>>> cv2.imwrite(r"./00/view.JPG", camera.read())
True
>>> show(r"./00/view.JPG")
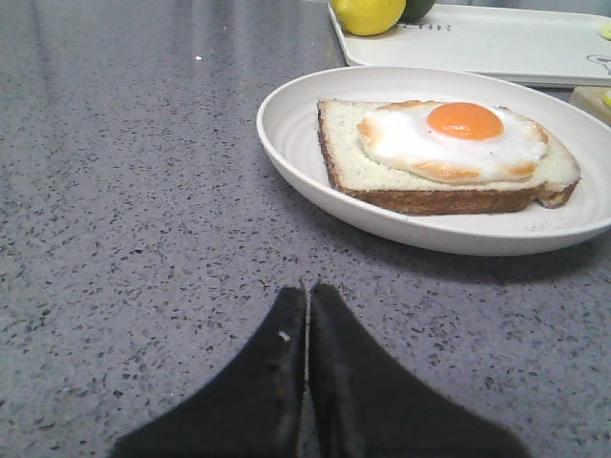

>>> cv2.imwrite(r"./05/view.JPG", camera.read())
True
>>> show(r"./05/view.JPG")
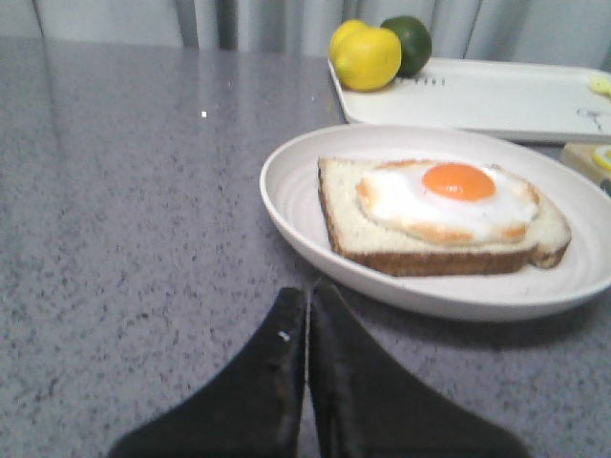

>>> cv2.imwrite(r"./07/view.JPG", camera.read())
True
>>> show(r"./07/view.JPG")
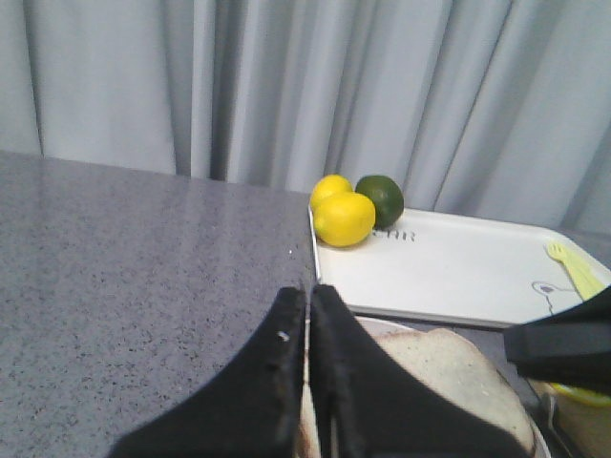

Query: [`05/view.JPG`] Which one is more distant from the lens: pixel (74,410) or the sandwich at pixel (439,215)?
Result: sandwich at pixel (439,215)
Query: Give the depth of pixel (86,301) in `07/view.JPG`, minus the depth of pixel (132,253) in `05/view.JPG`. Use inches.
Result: 6.1
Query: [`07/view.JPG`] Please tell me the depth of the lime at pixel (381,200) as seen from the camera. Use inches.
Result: 23.6
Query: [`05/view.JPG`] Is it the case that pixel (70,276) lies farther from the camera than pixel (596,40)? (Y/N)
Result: N
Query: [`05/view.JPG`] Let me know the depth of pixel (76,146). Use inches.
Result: 14.0
